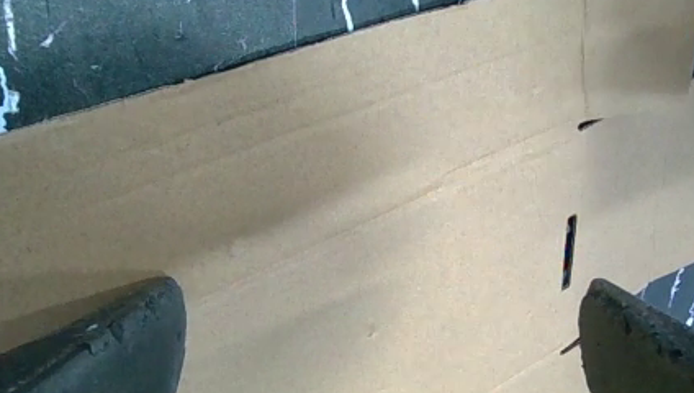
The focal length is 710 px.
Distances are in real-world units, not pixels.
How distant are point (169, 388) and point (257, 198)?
43 millimetres

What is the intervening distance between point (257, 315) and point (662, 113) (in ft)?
0.513

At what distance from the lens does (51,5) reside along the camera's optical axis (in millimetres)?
119

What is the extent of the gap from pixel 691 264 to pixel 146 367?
10.02 inches

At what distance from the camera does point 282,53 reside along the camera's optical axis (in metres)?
0.146

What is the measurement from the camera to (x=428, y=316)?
0.671ft

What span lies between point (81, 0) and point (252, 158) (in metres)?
0.046

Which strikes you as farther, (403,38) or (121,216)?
(403,38)

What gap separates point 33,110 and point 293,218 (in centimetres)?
6.1

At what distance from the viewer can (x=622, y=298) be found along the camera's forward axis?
4.99 inches

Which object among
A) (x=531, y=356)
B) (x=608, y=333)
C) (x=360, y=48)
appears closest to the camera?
(x=608, y=333)

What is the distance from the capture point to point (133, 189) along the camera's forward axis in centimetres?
13.9

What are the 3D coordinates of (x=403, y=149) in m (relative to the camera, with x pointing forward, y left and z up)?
(0.175, -0.014, 0.011)

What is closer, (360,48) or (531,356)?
(360,48)

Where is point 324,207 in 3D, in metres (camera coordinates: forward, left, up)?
(0.168, 0.005, -0.003)

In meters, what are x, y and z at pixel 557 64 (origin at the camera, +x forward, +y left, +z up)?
(0.196, -0.059, 0.037)

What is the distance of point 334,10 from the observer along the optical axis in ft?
0.492

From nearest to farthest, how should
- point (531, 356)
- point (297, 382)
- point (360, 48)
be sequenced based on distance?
point (360, 48) → point (297, 382) → point (531, 356)

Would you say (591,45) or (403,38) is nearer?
(403,38)

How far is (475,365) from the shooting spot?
0.229 meters

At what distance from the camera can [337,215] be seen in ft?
0.561

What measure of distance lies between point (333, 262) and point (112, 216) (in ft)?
0.188

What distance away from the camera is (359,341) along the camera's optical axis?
0.192 m
